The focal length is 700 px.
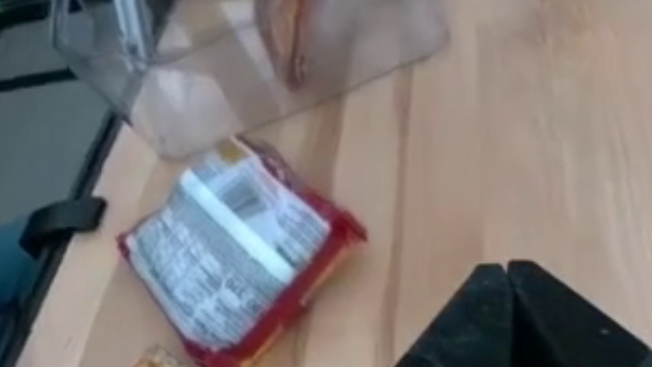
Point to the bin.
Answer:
(225, 24)

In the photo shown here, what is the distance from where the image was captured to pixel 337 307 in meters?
0.38

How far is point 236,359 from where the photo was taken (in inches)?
14.27

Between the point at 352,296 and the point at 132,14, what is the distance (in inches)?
13.22

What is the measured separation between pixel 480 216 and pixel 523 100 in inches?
3.56

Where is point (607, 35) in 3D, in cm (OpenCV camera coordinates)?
(18.3, -9.6, 43.0)

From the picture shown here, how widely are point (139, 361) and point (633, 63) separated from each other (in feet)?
1.07

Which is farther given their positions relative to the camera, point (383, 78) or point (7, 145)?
point (7, 145)

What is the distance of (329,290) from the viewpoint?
38.4 centimetres

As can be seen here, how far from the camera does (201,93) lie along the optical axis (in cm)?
46.6

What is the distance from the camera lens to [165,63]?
0.45 m

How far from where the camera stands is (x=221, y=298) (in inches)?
14.50

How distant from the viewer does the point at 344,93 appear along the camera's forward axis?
0.49m

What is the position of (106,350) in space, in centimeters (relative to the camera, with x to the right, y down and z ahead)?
(-12.0, 9.3, 41.5)

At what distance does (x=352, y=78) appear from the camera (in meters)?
0.48

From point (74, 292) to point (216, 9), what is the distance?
0.907 ft

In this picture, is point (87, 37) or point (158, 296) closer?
point (158, 296)

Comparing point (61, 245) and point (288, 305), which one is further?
point (61, 245)
